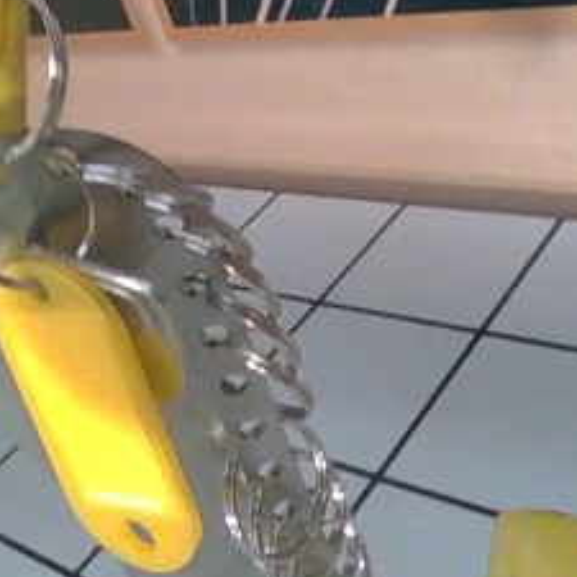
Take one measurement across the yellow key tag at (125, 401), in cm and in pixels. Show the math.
Physical size: about 1.9 cm
Opposite edges: (42, 438), (174, 380)
Size in the image = sqrt((174 - 42)^2 + (438 - 380)^2) = 144 px
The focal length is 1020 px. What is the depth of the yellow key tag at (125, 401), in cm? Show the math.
Distance = focal length * physical size / size in the image = 1020 * 1.9 / 144 = 13.5 cm
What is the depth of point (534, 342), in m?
0.477
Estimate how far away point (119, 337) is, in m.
0.125
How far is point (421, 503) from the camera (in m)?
0.417
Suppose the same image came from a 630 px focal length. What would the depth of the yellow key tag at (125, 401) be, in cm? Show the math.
Distance = focal length * physical size / size in the image = 630 * 1.9 / 144 = 8.3 cm
